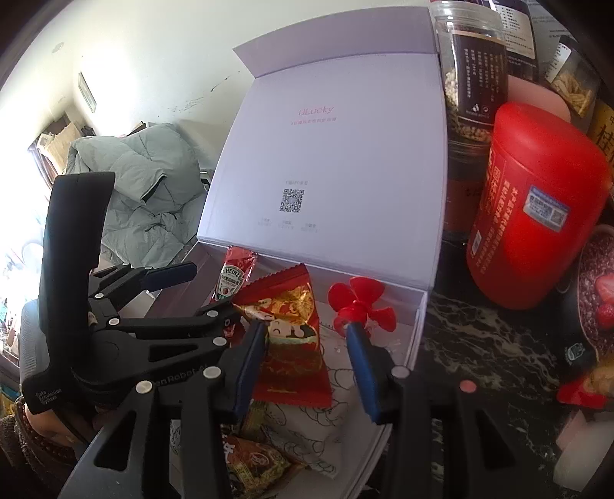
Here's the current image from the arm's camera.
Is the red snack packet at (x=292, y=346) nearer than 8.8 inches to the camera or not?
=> yep
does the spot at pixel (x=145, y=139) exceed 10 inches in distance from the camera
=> yep
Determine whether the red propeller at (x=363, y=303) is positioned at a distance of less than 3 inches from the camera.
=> nope
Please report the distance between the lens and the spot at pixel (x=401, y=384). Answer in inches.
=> about 2.7 inches
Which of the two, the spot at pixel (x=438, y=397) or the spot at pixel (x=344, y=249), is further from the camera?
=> the spot at pixel (x=344, y=249)
